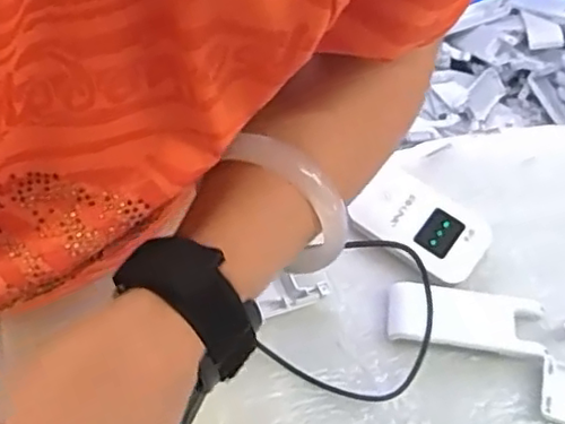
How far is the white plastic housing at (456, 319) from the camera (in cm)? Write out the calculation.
Endpoints: (386, 327), (545, 348)
Physical size: about 10.8 cm
Apparent size = sqrt((545 - 386)^2 + (348 - 327)^2) = 160 px
Focal length: about 690 px
Distance from the camera = focal length * physical size / apparent size = 690 * 10.8 / 160 = 46.6 cm
